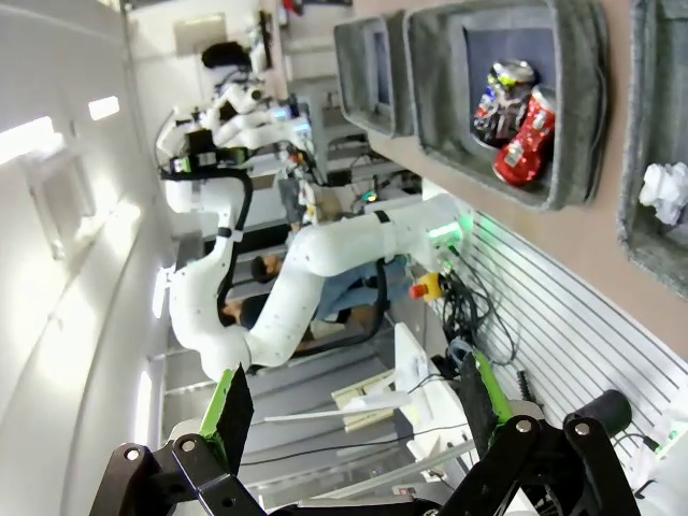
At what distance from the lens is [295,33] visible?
4364 mm

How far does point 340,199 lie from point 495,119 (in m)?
2.224

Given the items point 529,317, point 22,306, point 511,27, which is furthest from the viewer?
point 22,306

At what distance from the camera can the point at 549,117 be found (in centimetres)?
33.5

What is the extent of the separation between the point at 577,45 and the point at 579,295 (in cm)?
45.2

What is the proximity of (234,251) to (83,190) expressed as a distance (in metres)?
2.553

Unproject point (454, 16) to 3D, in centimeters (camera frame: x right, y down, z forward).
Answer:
(15.8, -34.9, 45.5)

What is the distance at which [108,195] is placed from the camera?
10.555 ft

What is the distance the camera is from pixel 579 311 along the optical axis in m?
0.589

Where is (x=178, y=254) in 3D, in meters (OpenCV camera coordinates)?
(-2.196, -0.166, 5.010)

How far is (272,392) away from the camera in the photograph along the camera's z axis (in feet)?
13.939

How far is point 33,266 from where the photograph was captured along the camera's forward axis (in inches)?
71.90

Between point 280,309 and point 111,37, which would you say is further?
point 111,37

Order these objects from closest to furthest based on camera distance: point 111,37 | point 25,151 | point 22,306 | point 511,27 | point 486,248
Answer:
point 511,27 < point 486,248 < point 22,306 < point 25,151 < point 111,37

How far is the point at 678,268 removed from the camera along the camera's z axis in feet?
0.724

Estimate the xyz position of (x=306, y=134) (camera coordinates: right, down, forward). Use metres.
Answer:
(-0.203, -0.777, 2.227)

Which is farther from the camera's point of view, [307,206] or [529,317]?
[307,206]

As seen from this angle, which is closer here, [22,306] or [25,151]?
[22,306]

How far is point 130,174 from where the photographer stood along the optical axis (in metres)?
3.919

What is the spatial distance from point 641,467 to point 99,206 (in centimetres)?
372.3

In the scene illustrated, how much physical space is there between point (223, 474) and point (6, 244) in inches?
92.37

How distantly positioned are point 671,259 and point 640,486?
47.1 cm

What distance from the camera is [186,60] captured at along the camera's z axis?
4.203m
